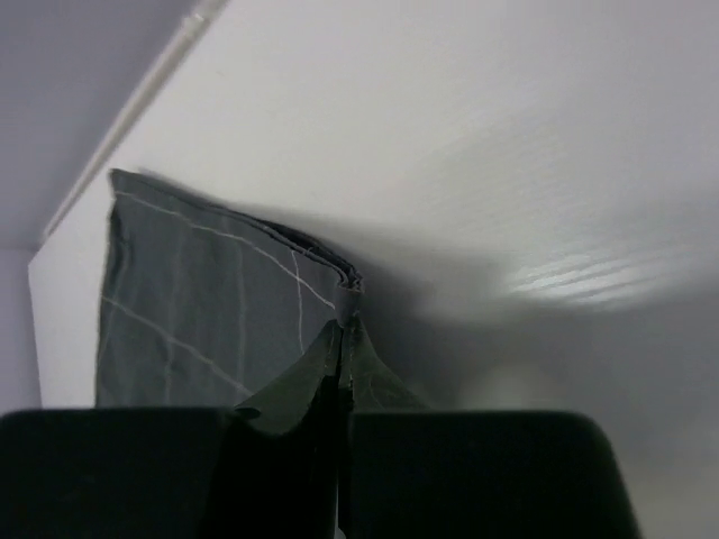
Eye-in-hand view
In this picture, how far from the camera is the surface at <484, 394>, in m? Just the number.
0.16
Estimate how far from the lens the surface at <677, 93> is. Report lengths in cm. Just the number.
12
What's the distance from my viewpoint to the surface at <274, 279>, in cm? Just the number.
23
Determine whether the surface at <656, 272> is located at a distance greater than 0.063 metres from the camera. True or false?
True
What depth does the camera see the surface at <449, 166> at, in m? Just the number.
0.17
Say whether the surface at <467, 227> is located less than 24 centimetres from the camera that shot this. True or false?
True
